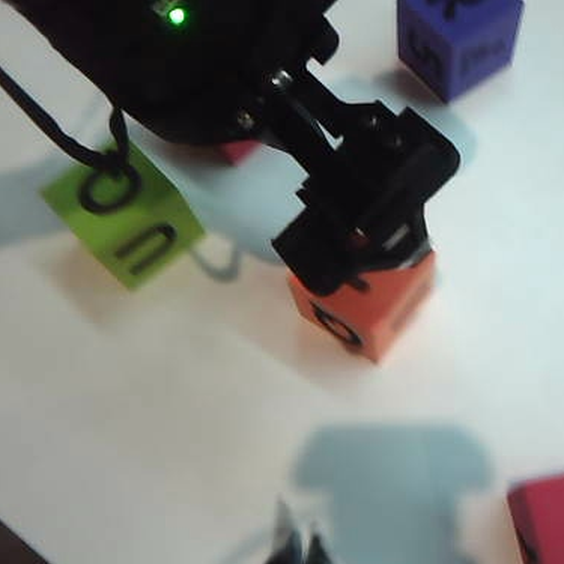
1. Which horizontal direction in the frame leads the orange block @ column 366, row 318 to the lime-green block @ column 139, row 235?
Left.
2. Does a 60 cm forward stroke of the gripper carry the fingertips past the lime-green block @ column 139, row 235?
Yes.
